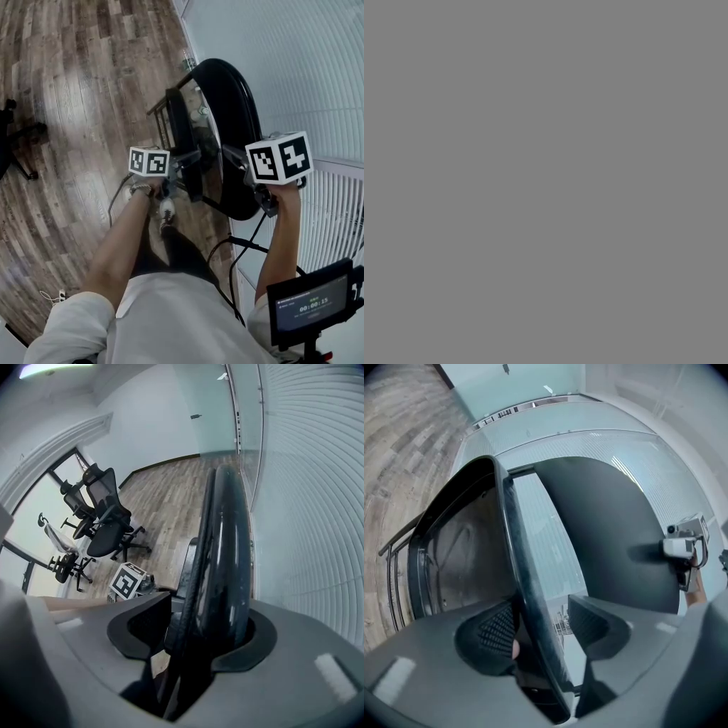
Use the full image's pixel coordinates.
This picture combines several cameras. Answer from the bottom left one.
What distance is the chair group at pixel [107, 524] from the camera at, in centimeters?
Its depth is about 104.1 cm.
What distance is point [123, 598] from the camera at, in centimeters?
Its depth is about 22.9 cm.
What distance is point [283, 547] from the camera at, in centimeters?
Its depth is about 41.0 cm.
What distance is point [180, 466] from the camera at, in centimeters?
Its depth is about 206.9 cm.
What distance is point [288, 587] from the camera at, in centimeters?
Its depth is about 32.7 cm.
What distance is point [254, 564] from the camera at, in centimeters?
Its depth is about 84.9 cm.
